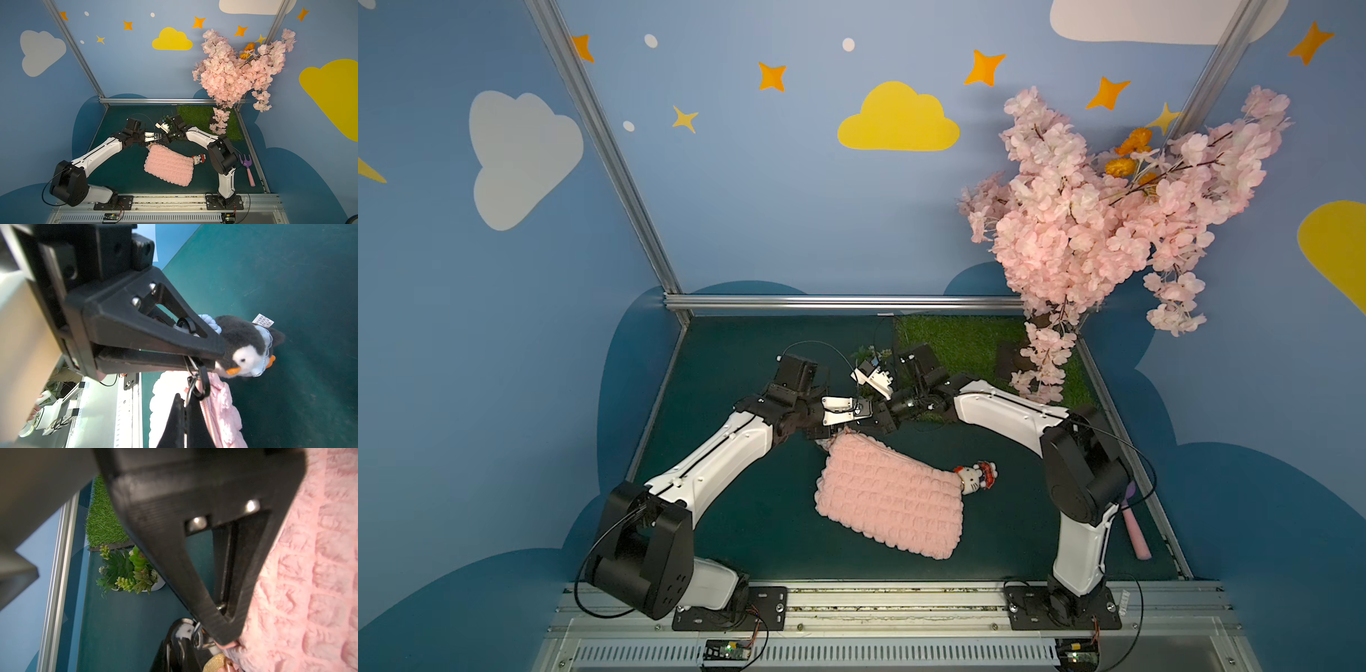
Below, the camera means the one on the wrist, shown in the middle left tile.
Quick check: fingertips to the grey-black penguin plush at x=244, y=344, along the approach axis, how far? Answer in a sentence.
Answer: Only counting the approach direction, the grey-black penguin plush at x=244, y=344 is forward of the fingertip plane by 1.2 in.
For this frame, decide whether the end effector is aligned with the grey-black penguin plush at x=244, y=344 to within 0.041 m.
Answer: no
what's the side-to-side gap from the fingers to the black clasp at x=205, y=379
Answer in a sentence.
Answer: Relative to the jaws, the side-to-side position of the black clasp at x=205, y=379 is 0.6 in right.
